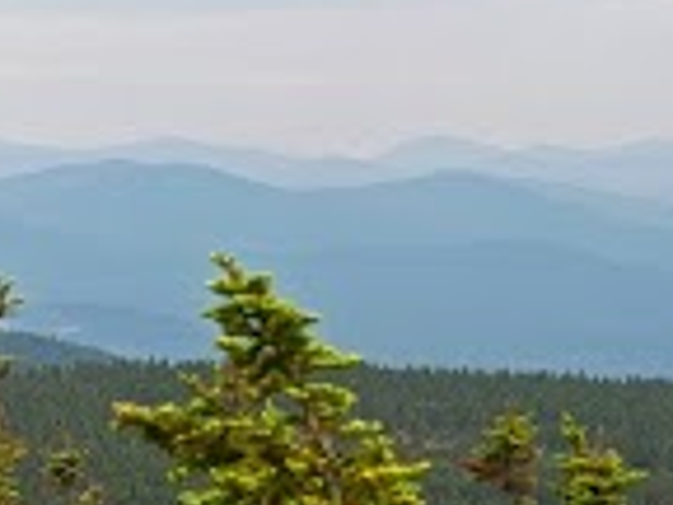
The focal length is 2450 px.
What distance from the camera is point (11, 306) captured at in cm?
3370

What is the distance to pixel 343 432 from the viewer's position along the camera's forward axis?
23820 millimetres

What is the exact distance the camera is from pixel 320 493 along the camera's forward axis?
76.8 feet

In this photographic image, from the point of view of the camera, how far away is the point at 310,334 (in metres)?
22.7

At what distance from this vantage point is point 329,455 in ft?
78.3
